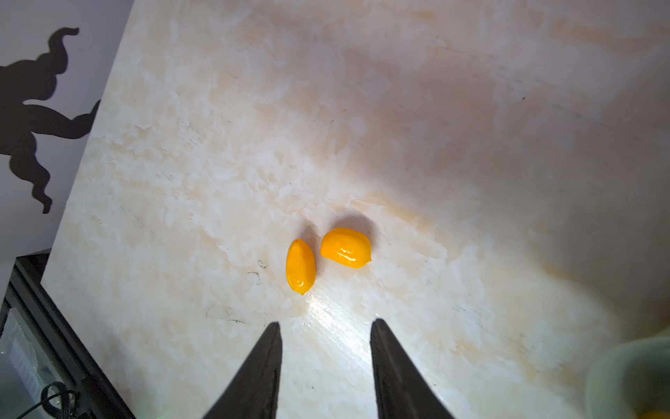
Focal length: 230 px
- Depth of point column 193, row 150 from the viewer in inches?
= 9.5
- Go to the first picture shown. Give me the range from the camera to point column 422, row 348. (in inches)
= 6.7
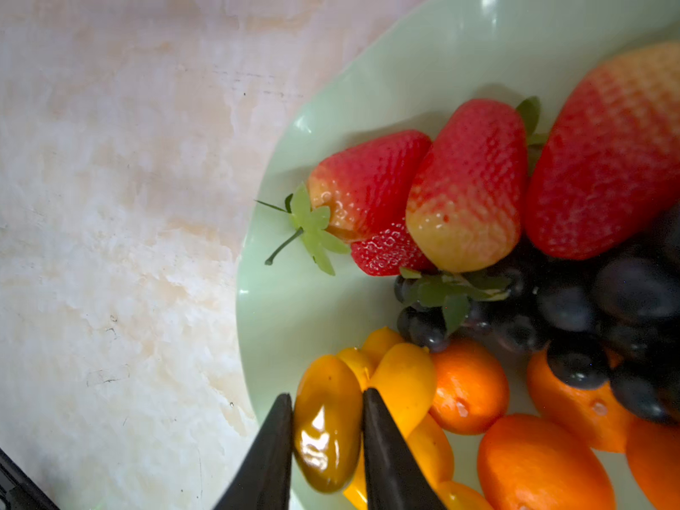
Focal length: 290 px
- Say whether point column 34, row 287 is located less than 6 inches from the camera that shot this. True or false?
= False
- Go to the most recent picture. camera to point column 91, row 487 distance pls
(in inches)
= 11.7
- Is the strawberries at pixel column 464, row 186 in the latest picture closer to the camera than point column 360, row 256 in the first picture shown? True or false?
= True
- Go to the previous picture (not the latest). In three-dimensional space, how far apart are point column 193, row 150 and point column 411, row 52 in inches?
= 8.6
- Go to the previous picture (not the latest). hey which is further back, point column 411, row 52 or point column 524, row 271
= point column 411, row 52
